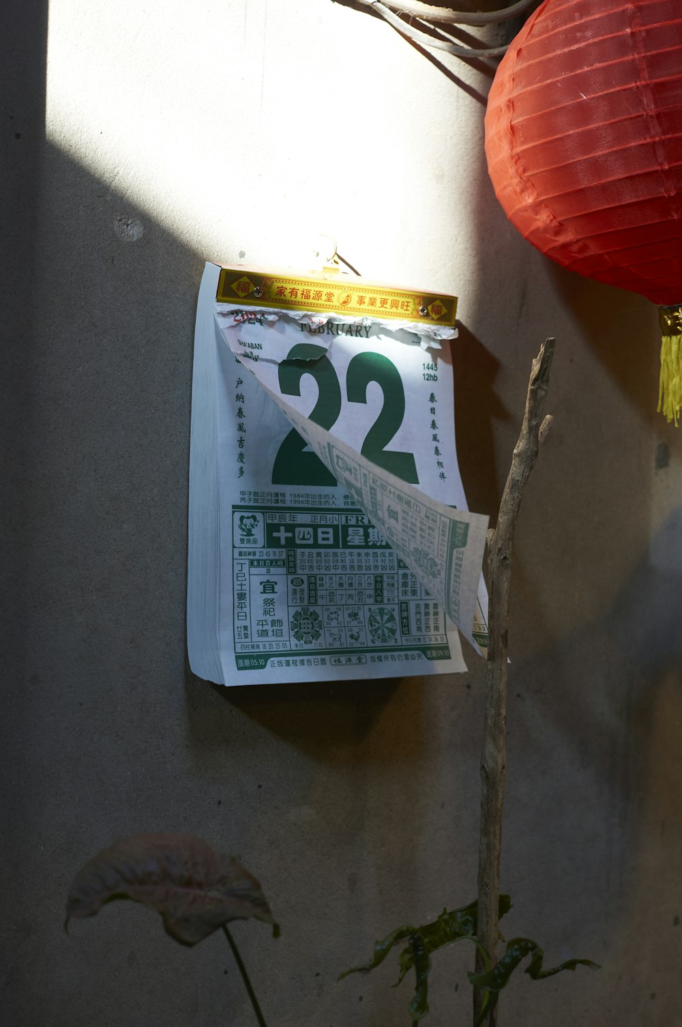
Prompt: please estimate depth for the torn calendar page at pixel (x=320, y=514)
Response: 68.0 cm

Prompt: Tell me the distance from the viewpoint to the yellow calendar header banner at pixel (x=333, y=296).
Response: 67.3 cm

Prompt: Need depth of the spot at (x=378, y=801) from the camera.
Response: 71.6 cm

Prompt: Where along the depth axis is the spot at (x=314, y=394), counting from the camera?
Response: 67.0 cm

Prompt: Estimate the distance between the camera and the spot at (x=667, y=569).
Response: 82.8 cm

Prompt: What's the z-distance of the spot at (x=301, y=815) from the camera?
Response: 69.3 cm

